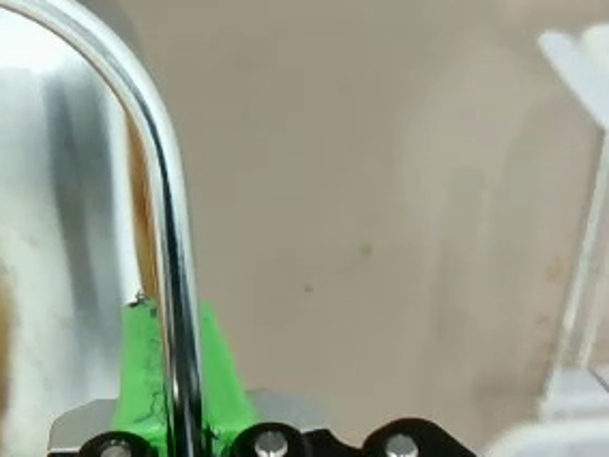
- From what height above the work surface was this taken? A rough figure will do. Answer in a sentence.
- It's 0.26 m up.
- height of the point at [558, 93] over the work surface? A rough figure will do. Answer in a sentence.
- It's 0.00 m up.
